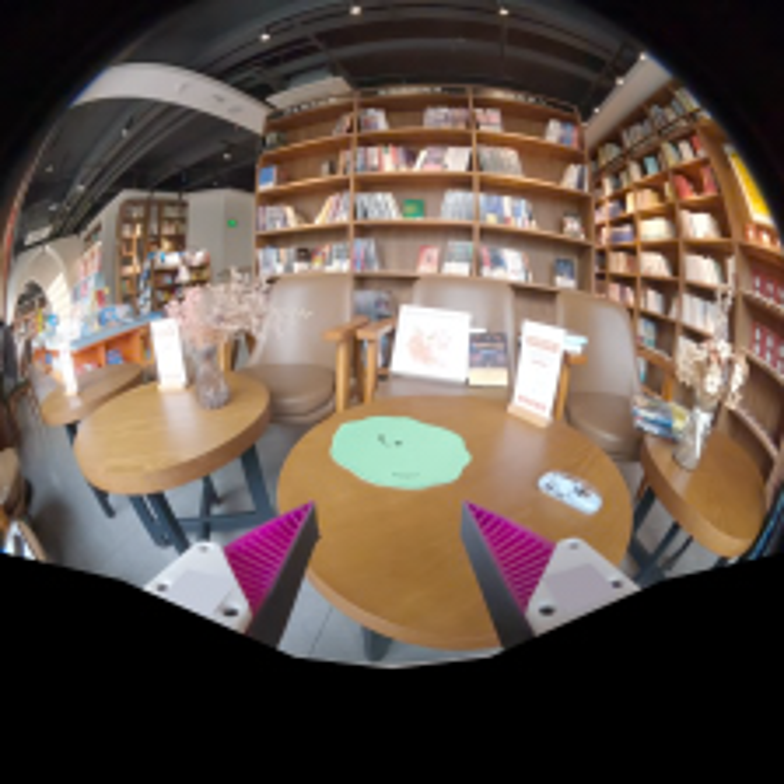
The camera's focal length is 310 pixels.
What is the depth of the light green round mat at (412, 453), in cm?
55.4
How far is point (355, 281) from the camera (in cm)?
229.6
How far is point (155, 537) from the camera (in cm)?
78.2
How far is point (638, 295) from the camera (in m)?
2.259
